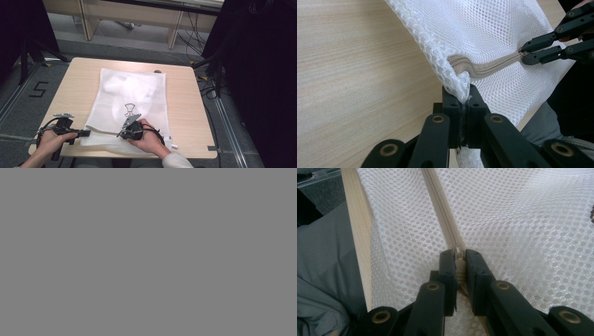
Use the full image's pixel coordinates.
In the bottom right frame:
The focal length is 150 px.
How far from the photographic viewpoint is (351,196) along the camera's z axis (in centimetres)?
16.4

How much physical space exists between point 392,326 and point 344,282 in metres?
0.204

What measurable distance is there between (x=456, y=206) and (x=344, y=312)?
20.3 cm

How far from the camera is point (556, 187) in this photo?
0.124 meters

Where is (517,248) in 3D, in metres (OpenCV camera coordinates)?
(0.047, -0.002, 0.098)

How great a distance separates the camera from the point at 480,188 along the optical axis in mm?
136

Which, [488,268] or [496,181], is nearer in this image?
[488,268]

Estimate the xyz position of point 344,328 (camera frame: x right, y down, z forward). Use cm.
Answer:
(-13.0, 9.9, 19.6)

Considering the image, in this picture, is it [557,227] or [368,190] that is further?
[368,190]

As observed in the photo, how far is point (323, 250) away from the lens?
0.207m

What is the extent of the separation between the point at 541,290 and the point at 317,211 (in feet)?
1.410

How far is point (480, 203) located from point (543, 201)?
46 millimetres

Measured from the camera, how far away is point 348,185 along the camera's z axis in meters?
0.170

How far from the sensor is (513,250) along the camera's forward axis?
9.8 centimetres

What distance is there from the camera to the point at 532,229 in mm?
99

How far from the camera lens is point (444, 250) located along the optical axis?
0.097m

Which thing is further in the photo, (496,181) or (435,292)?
(496,181)
